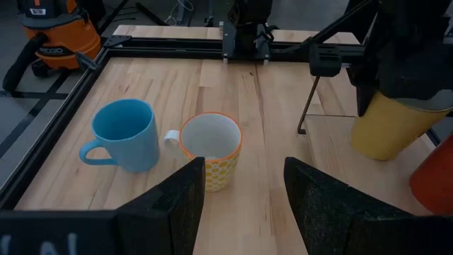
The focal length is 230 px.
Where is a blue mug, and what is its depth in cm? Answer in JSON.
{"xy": [123, 124], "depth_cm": 37.5}
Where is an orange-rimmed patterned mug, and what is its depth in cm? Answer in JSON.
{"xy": [208, 138], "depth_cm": 33.7}
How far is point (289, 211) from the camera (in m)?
0.350
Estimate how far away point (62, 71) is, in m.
2.042
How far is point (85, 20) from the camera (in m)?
1.865
